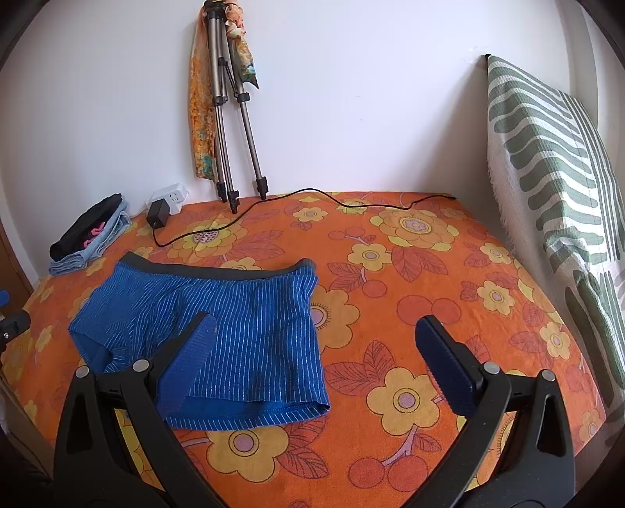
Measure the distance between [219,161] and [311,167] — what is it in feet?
0.72

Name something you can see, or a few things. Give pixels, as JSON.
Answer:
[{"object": "green-striped cushion", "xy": [559, 188]}]

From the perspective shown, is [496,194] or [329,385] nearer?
[329,385]

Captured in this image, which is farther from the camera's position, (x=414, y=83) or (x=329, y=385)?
(x=414, y=83)

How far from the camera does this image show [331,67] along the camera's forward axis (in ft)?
1.36

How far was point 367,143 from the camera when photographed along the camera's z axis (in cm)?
51.3

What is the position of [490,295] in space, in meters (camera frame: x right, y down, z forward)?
(0.247, 0.069, 0.267)

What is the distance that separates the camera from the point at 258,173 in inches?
20.74

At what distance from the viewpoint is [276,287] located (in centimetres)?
28.3

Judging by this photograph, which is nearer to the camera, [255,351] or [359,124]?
[255,351]

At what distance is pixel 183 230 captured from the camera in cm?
46.3

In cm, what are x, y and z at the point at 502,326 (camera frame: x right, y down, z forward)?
(23.5, 10.0, 22.0)

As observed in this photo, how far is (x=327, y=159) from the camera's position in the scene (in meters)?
0.54

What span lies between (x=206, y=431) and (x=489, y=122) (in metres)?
0.71

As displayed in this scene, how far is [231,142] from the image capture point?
507mm

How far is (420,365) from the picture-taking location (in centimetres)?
20.2

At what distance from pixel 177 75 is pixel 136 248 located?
41.8 cm

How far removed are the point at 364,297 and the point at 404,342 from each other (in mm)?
80
